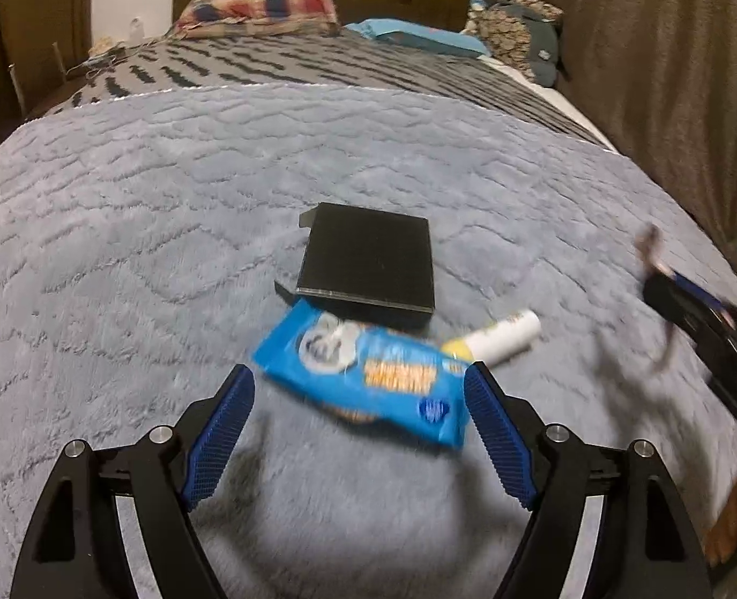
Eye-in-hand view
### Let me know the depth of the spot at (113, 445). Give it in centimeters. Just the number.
10.5

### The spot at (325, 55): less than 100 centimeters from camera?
Yes

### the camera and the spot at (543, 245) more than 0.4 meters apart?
No

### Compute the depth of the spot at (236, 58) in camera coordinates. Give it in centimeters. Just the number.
61.9

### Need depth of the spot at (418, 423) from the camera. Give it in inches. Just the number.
5.0

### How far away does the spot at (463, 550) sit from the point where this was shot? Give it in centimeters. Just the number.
10.7

